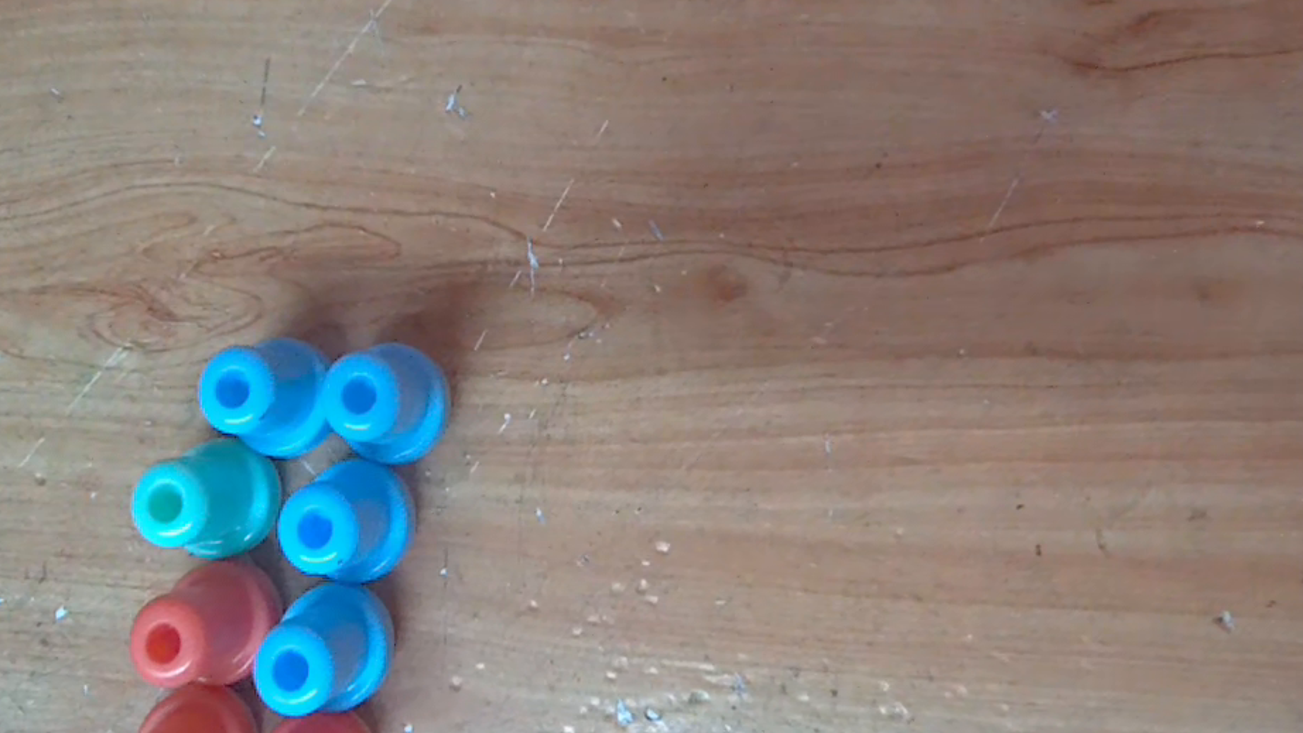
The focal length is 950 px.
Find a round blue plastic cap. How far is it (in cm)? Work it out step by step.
Location: (256, 389)
Edges: (262, 344), (264, 455)
Size in the image = √((264 - 262)² + (455 - 344)²) = 111 px
Real size ≈ 2.3 cm
Depth = focal length × real size / size in the image = 950 × 2.3 / 111 = 19.7 cm
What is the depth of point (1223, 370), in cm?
21.2
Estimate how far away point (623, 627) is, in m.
0.221
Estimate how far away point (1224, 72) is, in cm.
22.0
